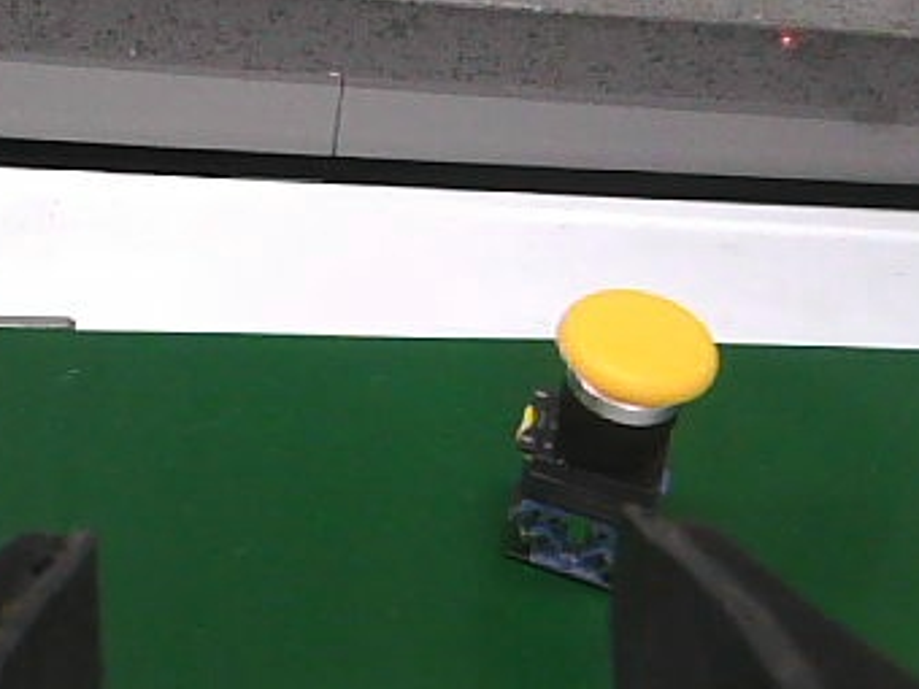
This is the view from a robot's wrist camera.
Let's figure out how wide the yellow button seen at column 633, row 344 is. A rough figure will do. Answer in a sentence.
Answer:
It measures about 4 cm.
What distance separates the yellow button seen at column 633, row 344 from the camera? A rough figure will do. Answer in a sentence.
Answer:
The camera is 32 cm from the yellow button seen at column 633, row 344.
